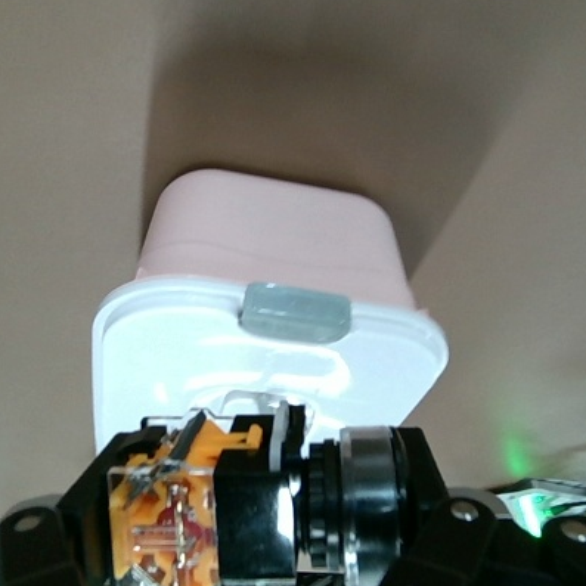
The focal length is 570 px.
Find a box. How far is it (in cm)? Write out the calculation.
Location: (270, 315)
Edges: (98, 311), (412, 300)
Apparent size = sqrt((412 - 98)**2 + (311 - 300)**2) = 314 px
True size ~ 20.0 cm
Depth = focal length * true size / apparent size = 570 * 20.0 / 314 = 36.3 cm
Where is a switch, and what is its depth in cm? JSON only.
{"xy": [214, 492], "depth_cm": 12.0}
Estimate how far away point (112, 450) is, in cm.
14.1
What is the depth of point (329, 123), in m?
0.424
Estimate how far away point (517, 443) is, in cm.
87.6
